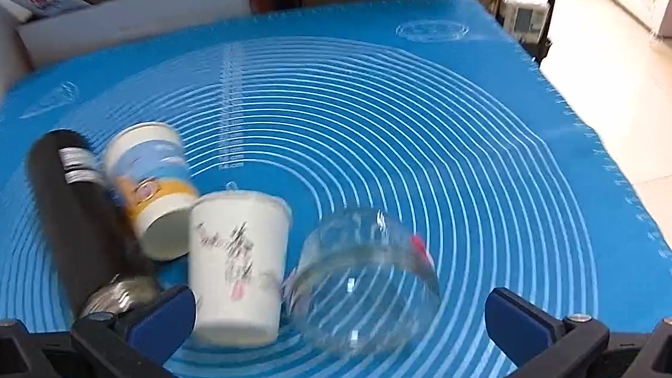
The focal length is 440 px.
Input: From end to end, how long is the white paper cup seen at (239, 229)?
Output: ~94 mm.
Input: how wide the white paper cup seen at (239, 229) is?
Output: ~56 mm.
